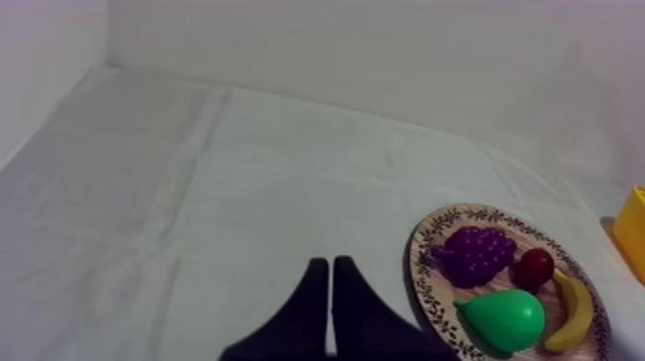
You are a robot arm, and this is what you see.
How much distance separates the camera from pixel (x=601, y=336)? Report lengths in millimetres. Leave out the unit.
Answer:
350
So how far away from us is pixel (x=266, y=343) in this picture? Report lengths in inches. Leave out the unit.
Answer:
2.7
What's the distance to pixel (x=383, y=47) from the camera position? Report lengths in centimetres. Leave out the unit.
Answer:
63.6
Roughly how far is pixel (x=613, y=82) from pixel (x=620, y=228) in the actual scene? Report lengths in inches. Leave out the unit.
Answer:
14.8
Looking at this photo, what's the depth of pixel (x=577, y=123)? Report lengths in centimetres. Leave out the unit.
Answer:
74.8
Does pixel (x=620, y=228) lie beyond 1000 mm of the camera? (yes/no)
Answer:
no
